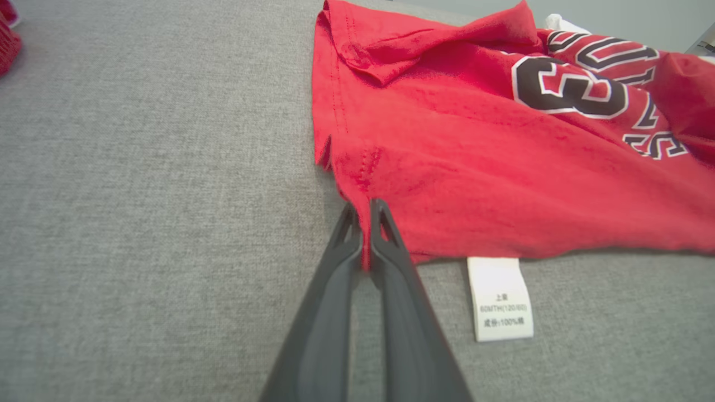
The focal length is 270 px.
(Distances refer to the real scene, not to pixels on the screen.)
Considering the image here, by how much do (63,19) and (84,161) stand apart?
0.150m

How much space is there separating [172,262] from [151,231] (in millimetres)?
16

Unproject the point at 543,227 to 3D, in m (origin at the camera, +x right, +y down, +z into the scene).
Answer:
(0.086, 0.017, 0.124)

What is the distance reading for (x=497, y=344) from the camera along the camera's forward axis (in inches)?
4.05

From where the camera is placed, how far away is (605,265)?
5.11 inches

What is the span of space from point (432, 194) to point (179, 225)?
10.5 centimetres

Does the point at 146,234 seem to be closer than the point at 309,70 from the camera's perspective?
Yes

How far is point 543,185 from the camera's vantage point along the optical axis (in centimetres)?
14.7

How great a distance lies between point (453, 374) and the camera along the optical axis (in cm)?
5.1

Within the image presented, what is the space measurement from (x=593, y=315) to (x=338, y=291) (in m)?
0.124

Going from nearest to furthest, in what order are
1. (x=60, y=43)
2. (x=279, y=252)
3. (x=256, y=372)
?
(x=256, y=372), (x=279, y=252), (x=60, y=43)

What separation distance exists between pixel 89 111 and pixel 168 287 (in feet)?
0.341

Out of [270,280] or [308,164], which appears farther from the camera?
[308,164]

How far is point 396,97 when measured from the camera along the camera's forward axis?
0.554 ft

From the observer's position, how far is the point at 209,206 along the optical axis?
11.1 cm

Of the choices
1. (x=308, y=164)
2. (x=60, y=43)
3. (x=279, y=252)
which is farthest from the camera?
(x=60, y=43)

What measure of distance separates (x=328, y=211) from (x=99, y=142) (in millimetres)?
109

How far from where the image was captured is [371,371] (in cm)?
9.1

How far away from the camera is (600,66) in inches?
7.71

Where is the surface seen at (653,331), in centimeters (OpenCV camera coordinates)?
(13.8, 6.6, 11.7)

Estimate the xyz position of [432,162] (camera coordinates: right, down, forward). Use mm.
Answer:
(34, -13, 125)

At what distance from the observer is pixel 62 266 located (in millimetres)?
89

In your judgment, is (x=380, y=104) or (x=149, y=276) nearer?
(x=149, y=276)
